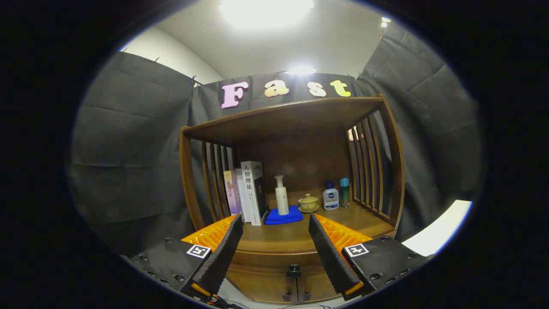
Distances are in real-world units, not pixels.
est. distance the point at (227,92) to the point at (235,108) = 25 cm
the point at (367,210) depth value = 40 cm
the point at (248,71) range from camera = 218 cm
